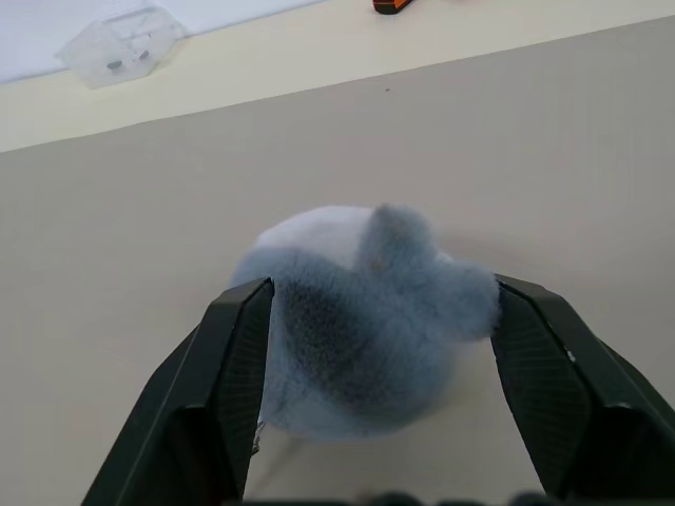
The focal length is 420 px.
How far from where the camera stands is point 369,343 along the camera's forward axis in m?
0.097

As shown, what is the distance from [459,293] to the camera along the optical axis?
9.0 centimetres

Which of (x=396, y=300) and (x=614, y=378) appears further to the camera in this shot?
(x=396, y=300)

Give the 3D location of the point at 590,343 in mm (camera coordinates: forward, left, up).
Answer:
(70, -44, -15)

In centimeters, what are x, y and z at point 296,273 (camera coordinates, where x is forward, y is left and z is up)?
(10.5, 0.8, -0.5)

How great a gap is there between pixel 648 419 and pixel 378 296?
5.3 cm

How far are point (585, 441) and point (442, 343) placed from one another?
3.5cm

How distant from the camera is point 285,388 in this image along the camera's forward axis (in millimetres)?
104

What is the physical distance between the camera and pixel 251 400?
0.078m

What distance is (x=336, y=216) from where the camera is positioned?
0.116m

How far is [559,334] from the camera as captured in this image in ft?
0.233

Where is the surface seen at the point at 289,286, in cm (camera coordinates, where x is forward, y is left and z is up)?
(10.6, 1.0, -0.8)

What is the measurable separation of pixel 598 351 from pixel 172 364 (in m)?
0.070

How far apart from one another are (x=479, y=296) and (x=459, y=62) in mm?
234

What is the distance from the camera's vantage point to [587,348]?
0.225 feet

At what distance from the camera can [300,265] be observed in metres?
0.106

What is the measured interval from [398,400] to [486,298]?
0.103ft

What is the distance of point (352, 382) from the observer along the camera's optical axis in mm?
99

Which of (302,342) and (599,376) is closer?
(599,376)

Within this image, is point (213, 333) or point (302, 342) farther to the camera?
point (302, 342)

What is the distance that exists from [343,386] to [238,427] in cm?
3.5
